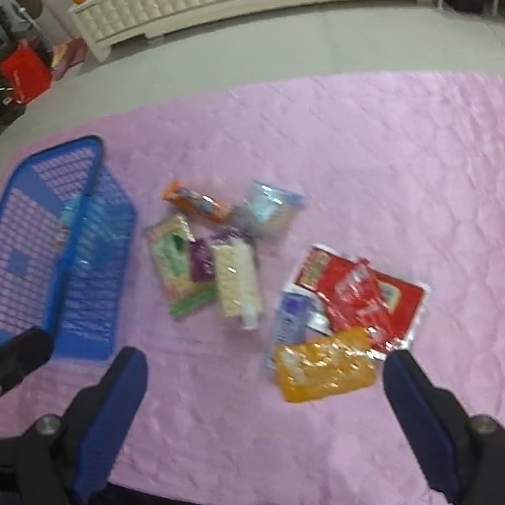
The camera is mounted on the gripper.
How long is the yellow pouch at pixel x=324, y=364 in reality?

approximately 9.3 cm

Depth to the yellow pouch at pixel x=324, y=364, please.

approximately 31.5 cm

